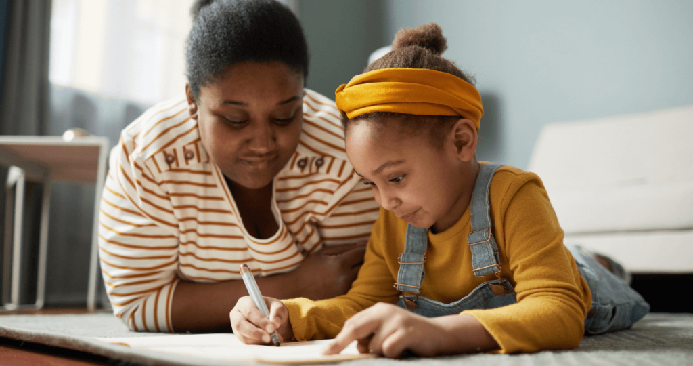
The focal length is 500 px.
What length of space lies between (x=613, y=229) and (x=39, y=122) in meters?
2.10

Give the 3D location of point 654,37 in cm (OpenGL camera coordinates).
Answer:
(139, 66, -225)

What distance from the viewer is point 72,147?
62.2 inches

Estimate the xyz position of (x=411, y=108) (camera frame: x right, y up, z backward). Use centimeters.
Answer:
(9, 10, -68)

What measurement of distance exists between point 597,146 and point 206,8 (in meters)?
1.80

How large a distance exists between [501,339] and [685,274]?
4.31ft

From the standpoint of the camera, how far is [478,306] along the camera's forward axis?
0.71 metres

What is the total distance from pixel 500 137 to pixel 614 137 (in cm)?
68

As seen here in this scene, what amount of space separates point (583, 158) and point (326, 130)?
1.56m

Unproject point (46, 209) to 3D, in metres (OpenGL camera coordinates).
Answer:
(-1.14, -0.10, -1.89)

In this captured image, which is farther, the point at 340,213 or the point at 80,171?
the point at 80,171

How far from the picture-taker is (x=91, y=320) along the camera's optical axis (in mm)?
1205

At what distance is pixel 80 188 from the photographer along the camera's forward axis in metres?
2.06

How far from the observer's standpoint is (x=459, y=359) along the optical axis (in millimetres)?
492

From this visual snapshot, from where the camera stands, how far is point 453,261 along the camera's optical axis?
2.46 ft

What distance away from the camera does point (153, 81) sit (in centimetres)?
228

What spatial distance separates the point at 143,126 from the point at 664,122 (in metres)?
1.97

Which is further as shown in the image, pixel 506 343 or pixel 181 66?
pixel 181 66

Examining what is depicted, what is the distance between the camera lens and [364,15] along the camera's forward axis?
10.6 feet

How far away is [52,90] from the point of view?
6.50 ft

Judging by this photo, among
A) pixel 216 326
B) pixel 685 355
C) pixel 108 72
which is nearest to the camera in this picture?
pixel 685 355

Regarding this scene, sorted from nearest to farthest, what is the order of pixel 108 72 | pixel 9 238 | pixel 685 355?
pixel 685 355 → pixel 9 238 → pixel 108 72

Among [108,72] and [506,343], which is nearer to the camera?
[506,343]
